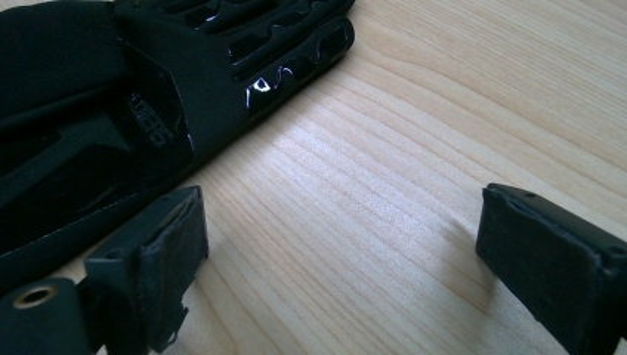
**Question:** depth of the spot at pixel (48, 191)
Options: 172 millimeters | 288 millimeters | 482 millimeters | 102 millimeters
**Answer:** 102 millimeters

**Question:** what is distance of the spot at pixel (482, 56) to the camera
Options: 84 millimeters | 146 millimeters | 48 millimeters
**Answer:** 146 millimeters

**Question:** Of the spot at pixel (198, 79) and the spot at pixel (456, 305), which is a longer way from the camera?
Options: the spot at pixel (456, 305) | the spot at pixel (198, 79)
**Answer:** the spot at pixel (198, 79)

**Question:** Quick check: how far is the spot at pixel (102, 238) from the spot at pixel (448, 148)?
Options: 247 millimeters | 948 millimeters | 126 millimeters | 484 millimeters
**Answer:** 126 millimeters

**Question:** Distance, the spot at pixel (456, 240) to the spot at pixel (482, 56)?
Options: 394 millimeters | 91 millimeters | 44 millimeters | 190 millimeters
**Answer:** 91 millimeters

**Question:** What depth does the camera see the spot at pixel (102, 238) at?
Options: 63 millimeters | 105 millimeters
**Answer:** 105 millimeters

**Question:** Less than 240 millimeters between the lens and the spot at pixel (448, 148)?
Options: No | Yes
**Answer:** Yes

**Question:** Camera-to-spot at pixel (456, 240) range?
Options: 23 millimeters | 11 millimeters | 49 millimeters | 105 millimeters
**Answer:** 105 millimeters

